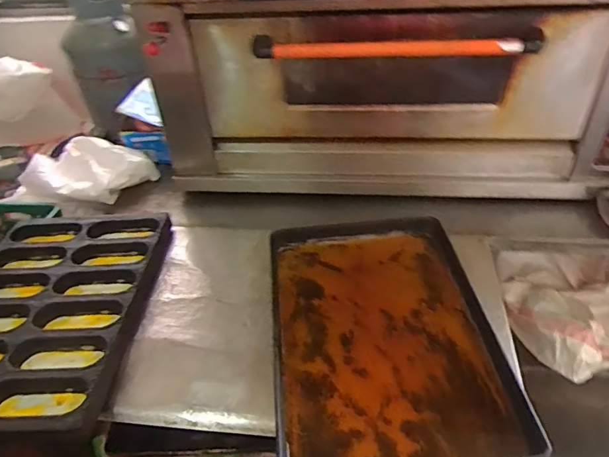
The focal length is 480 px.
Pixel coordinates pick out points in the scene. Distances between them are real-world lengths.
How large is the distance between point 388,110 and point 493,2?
0.330 meters

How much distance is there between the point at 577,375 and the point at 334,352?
0.917 m

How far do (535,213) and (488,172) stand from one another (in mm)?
183

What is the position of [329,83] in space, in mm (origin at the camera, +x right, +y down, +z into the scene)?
(65, -363, 1235)

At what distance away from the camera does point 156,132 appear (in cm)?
154.7

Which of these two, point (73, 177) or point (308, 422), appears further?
point (73, 177)

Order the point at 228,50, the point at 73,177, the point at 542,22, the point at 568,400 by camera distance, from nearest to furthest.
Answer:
the point at 542,22
the point at 228,50
the point at 73,177
the point at 568,400

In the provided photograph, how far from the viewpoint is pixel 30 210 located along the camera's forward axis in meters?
1.373

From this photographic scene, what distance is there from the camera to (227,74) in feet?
3.974

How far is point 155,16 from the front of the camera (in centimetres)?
114.0

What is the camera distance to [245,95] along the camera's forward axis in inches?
49.10

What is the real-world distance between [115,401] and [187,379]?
5.21 inches

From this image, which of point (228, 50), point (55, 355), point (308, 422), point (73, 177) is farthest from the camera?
point (73, 177)

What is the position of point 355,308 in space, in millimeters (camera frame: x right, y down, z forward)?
(108, 168, 1001)

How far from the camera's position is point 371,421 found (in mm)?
776

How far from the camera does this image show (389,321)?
0.963 meters

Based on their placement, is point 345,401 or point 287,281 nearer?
point 345,401

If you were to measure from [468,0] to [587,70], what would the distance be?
0.324 m

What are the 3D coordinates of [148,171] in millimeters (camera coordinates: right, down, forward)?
(-451, -164, 1419)

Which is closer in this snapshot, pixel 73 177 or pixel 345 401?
pixel 345 401

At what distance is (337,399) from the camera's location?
2.669 ft

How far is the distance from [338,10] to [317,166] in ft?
1.402

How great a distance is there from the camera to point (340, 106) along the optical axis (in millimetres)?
1287
